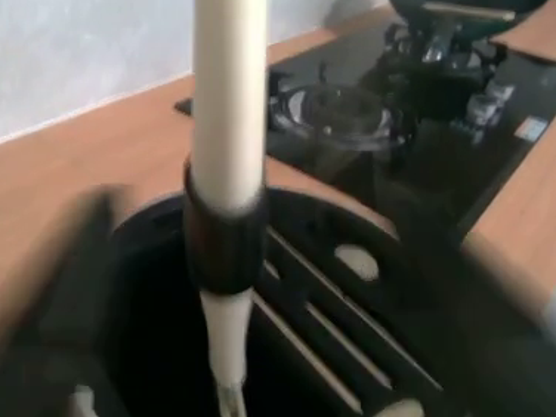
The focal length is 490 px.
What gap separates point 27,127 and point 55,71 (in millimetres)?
87

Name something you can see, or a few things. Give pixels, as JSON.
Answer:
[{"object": "black stove", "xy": [426, 111]}, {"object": "handle", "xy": [228, 96]}, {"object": "insert", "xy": [226, 391]}]

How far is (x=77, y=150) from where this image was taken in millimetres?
602

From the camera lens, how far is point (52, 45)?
609mm

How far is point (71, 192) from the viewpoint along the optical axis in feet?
1.718

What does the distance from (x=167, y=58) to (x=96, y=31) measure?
5.84 inches

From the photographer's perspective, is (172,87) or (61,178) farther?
(172,87)

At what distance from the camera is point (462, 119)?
71.8cm

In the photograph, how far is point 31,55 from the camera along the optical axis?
0.591m

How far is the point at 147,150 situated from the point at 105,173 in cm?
7.5

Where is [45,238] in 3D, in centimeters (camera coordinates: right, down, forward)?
(-23.3, 3.0, 45.5)

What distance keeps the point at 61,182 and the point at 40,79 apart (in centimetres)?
17.9

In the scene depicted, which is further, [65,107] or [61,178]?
[65,107]

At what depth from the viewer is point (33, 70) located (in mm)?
601

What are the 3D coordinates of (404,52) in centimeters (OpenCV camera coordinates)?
(19.5, -24.4, 77.9)

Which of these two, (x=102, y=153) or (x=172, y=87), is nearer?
(x=102, y=153)

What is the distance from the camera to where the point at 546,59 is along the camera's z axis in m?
0.946

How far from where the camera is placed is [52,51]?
612 mm
